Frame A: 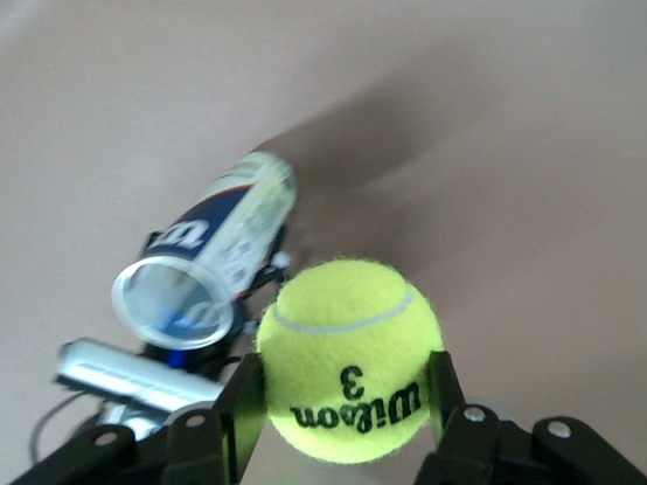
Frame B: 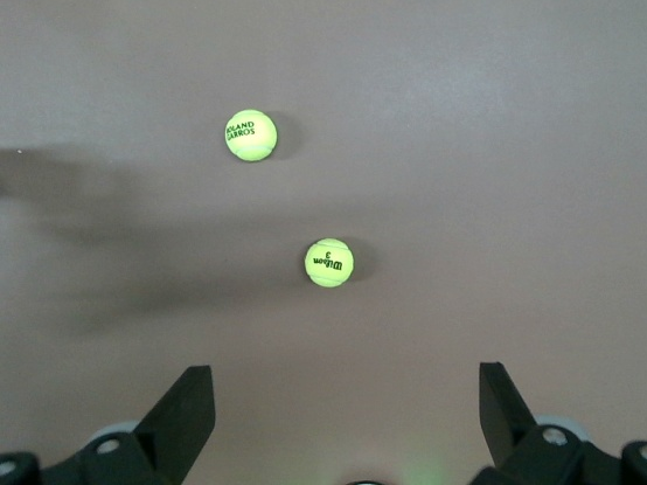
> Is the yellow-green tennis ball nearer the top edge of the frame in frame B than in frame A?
yes
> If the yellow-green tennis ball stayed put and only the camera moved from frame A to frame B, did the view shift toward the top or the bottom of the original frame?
the bottom
